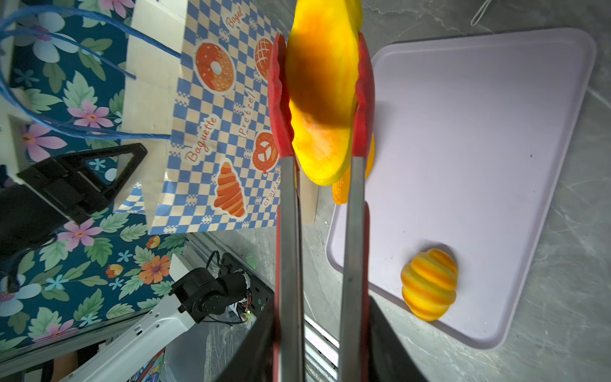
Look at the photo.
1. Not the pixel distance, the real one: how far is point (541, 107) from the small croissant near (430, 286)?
0.247 m
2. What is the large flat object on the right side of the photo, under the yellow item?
It is a pale lavender tray with rounded corners.
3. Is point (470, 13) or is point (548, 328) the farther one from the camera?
Point (470, 13)
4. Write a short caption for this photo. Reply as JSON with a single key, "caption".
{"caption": "A gripper with red-edged fingers holds a yellow object above a pale tray, beside a blue-and-white checked box"}
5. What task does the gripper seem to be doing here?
It seems to be moving yellow, pastry-like items to or from the tray.
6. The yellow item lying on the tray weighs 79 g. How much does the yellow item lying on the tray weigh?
79 g
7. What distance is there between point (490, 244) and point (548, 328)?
0.099 m
